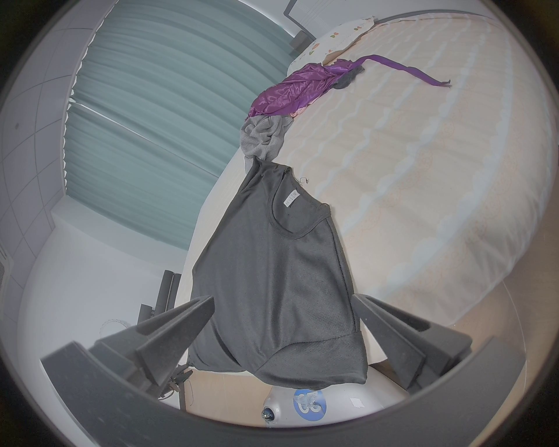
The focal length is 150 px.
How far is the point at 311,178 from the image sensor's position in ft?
0.789

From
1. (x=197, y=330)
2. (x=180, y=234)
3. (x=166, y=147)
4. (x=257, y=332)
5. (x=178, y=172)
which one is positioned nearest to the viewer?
(x=197, y=330)

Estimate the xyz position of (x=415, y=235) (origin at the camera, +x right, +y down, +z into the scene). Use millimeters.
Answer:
(112, 10, 99)

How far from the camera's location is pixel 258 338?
182 mm

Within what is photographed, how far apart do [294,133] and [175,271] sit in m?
2.839

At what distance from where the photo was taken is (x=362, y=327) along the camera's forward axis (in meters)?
0.106

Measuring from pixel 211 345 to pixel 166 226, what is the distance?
2.515m

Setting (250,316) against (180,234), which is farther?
(180,234)

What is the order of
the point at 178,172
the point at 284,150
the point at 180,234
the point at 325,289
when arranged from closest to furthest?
the point at 325,289 < the point at 284,150 < the point at 178,172 < the point at 180,234

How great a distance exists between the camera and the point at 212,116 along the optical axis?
4.133 ft

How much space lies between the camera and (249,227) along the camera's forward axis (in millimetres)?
339

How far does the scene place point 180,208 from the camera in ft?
6.356

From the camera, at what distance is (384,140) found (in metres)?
0.154

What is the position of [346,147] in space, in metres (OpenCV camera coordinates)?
(0.102, -0.115, 0.204)

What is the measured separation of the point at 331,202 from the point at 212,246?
1.496 ft

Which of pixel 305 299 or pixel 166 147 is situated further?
pixel 166 147

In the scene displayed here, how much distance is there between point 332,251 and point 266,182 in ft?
0.832

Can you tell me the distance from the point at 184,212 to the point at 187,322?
2.371m

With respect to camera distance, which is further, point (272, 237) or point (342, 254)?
point (272, 237)

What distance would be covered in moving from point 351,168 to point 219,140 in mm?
1683

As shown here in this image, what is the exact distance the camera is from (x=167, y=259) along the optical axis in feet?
7.354

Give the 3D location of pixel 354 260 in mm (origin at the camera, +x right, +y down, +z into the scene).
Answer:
(73, 36, 137)

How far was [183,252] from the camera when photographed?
2.523 metres
